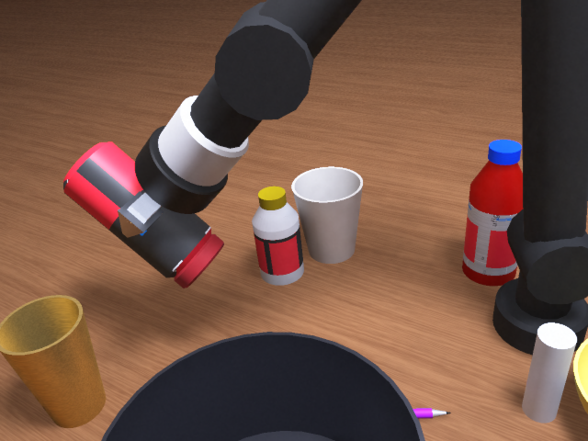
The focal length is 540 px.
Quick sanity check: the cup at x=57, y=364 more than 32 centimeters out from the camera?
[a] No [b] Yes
[b] Yes
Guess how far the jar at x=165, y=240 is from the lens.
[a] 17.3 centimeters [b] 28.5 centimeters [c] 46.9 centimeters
[c] 46.9 centimeters
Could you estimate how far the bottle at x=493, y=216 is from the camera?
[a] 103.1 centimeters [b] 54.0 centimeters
[b] 54.0 centimeters
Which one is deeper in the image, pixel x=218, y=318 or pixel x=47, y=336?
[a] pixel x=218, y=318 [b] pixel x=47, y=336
[a] pixel x=218, y=318
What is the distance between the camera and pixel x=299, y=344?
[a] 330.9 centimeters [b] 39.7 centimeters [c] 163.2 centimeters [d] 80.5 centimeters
[b] 39.7 centimeters
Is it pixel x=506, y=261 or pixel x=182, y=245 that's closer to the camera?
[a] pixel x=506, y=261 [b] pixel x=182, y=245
[b] pixel x=182, y=245
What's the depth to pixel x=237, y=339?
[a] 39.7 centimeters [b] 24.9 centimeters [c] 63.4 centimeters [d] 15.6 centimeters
[a] 39.7 centimeters
